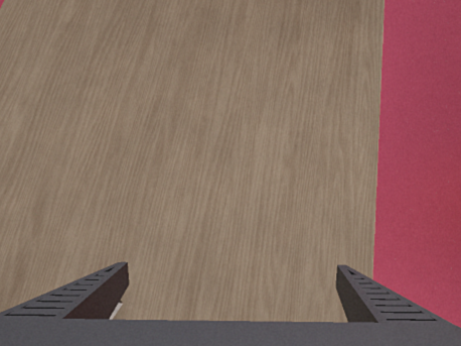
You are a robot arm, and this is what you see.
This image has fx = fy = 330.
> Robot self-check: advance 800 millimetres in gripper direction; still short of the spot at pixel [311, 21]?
No
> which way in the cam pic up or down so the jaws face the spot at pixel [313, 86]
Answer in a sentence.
In the wrist camera image, pointing straight at the spot at pixel [313, 86] requires the gripper to move up.
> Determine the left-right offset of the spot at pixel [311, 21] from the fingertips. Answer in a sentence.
Measured sideways from the fingers, the position of the spot at pixel [311, 21] is 86 millimetres to the right.
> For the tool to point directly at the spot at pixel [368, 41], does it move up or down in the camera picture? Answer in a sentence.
In my own camera frame, to point at the spot at pixel [368, 41] I have to go up.
